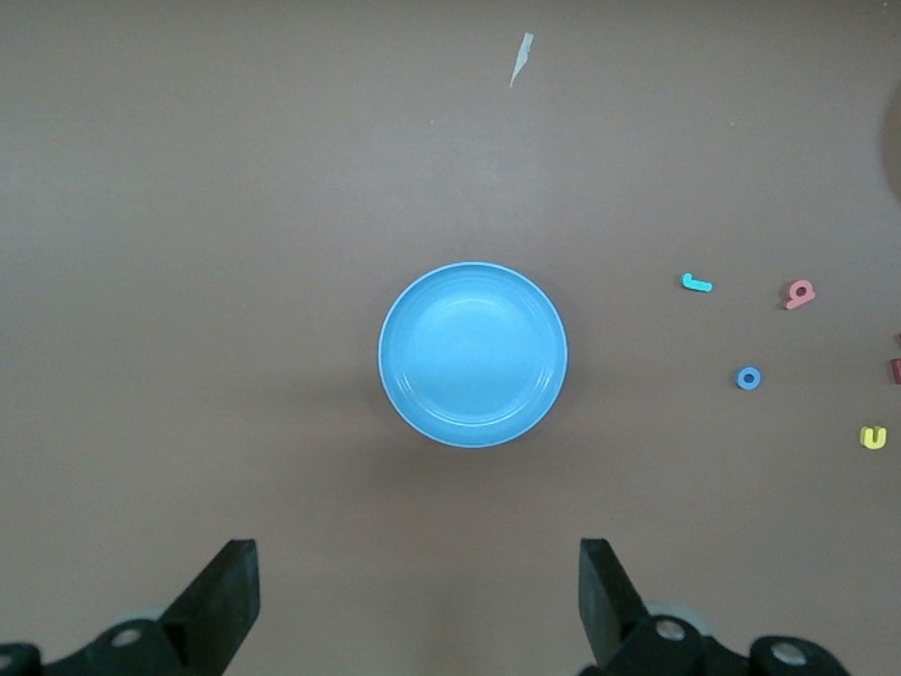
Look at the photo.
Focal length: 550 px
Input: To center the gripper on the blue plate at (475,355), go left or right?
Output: right
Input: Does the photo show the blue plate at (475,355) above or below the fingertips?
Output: above
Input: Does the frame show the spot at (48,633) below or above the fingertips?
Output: below
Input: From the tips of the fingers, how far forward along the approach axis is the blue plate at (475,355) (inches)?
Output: 16.8 inches
